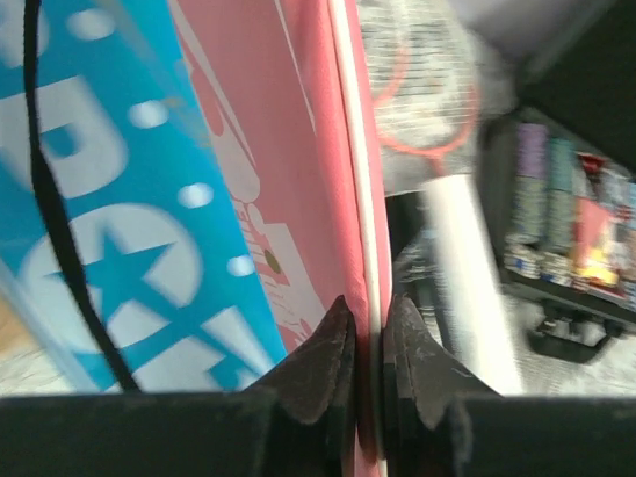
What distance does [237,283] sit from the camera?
382 mm

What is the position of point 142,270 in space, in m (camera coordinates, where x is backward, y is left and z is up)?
(-0.358, 0.118, -0.022)

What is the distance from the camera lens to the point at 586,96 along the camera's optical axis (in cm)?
55.1

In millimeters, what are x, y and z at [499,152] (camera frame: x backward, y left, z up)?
(-544, -206, 98)

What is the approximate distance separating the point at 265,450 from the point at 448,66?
61.0cm

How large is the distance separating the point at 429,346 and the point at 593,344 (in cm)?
60.3

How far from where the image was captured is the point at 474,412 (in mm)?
31

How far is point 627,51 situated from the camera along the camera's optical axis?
0.503 meters

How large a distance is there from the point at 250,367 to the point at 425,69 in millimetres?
385

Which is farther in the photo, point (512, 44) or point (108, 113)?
point (512, 44)

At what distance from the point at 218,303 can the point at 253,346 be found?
0.041 meters

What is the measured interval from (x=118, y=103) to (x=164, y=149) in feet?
0.140

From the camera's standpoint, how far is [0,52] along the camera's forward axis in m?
0.355

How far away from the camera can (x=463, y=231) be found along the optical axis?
46.3cm

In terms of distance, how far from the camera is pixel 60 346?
34.0cm

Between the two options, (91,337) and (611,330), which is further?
(611,330)

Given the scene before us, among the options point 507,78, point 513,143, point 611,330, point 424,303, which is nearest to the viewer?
point 424,303

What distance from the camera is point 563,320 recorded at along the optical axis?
561mm

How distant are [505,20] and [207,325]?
52.9cm

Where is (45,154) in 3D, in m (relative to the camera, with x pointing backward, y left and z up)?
(-0.352, 0.176, 0.055)

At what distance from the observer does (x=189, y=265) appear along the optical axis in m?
0.370

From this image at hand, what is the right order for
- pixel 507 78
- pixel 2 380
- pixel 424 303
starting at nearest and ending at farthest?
pixel 2 380, pixel 424 303, pixel 507 78

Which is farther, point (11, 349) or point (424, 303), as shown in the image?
point (424, 303)
